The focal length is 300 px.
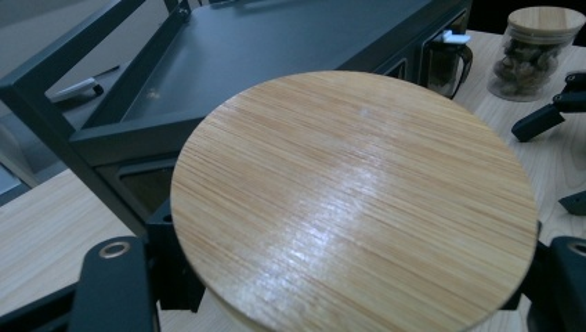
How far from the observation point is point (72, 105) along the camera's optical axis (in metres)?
1.754

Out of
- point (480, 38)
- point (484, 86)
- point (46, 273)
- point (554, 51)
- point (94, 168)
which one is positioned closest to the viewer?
point (94, 168)

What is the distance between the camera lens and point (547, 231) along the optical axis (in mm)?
238

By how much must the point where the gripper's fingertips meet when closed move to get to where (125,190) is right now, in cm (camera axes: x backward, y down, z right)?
(-4.9, 0.5, -10.1)

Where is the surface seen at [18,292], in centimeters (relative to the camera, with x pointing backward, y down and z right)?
(-26.3, 11.1, -24.1)

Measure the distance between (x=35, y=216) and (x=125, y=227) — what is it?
0.381 ft

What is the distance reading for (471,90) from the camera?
37.7 centimetres

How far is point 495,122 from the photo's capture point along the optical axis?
0.332 meters

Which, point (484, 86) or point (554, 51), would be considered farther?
point (484, 86)

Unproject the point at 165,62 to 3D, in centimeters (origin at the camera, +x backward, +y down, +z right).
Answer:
(-27.1, -9.4, -11.6)

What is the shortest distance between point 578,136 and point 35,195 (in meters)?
0.596

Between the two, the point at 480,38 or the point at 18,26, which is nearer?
the point at 480,38

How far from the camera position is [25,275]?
0.274m

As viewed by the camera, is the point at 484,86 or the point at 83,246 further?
the point at 484,86

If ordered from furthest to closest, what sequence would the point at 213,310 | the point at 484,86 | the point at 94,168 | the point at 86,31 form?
the point at 484,86, the point at 213,310, the point at 86,31, the point at 94,168

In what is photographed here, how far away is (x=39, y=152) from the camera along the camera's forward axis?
4.938 feet

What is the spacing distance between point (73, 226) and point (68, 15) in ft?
4.081

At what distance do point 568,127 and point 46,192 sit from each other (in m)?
0.584

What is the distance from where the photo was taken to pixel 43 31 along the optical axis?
1110mm

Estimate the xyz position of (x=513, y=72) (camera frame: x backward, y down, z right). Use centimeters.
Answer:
(-34.2, -10.8, 25.3)

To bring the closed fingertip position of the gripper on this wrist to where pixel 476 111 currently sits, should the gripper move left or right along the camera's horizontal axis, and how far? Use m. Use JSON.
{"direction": "right", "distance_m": 0.204}

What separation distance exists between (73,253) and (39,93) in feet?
0.693

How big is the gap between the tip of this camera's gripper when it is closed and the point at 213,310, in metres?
0.171

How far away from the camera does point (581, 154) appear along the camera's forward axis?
0.287 metres

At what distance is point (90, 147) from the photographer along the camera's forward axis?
5.67 inches

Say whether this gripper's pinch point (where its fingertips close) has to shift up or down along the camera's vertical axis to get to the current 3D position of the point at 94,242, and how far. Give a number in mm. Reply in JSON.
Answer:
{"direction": "down", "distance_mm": 67}

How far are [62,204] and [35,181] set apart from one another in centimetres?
131.7
